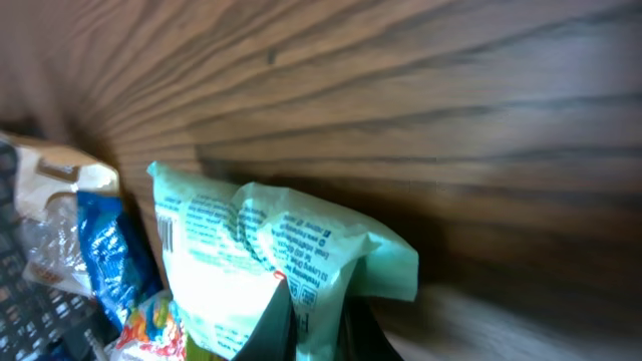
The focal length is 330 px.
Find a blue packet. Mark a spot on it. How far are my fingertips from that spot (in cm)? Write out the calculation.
Where the fingertips would meet: at (317, 298), depth ≈ 9.5 cm
Blue packet: at (121, 266), depth ≈ 27.5 cm
Ahead = object depth − fingertip depth = 27.5 − 9.5 = 18.0 cm
Right of the fingertips ≈ -16.7 cm
Down from the fingertips ≈ 4.0 cm
Straight-line distance = √(ahead² + right² + down²) = √(18.0² + (-16.7)² + 4.0²) = 24.9 cm
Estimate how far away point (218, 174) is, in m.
0.154
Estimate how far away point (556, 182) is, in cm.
6.3
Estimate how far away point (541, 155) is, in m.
0.063
